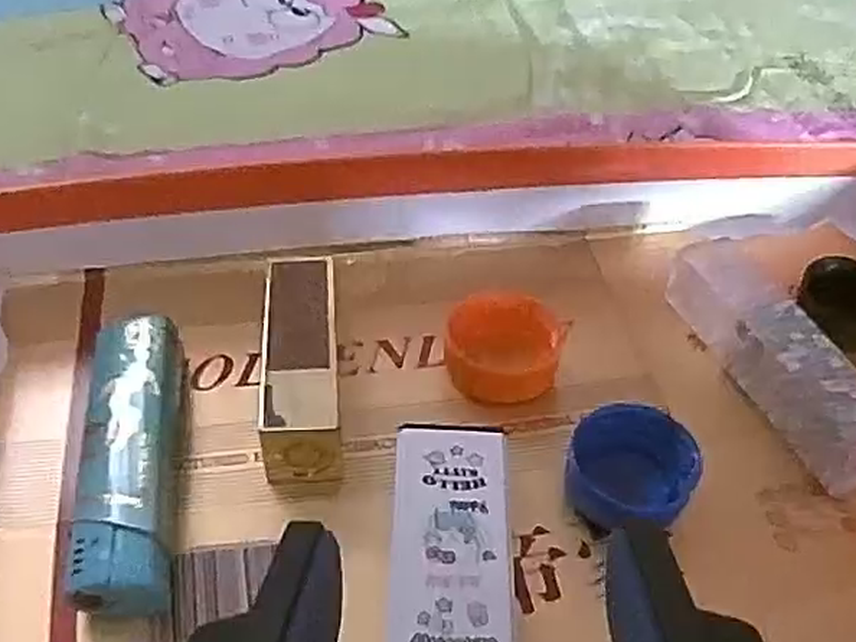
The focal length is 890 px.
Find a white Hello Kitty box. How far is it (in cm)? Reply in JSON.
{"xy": [453, 606], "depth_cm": 16.4}
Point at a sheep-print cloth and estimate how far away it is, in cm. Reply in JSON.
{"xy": [345, 29], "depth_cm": 36.0}
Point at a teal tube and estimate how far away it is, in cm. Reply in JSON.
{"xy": [121, 462], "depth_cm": 17.9}
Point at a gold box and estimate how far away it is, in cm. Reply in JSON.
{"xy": [300, 368], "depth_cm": 19.7}
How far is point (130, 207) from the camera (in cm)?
22.8
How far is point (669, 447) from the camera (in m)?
0.20
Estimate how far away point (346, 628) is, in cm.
17.1
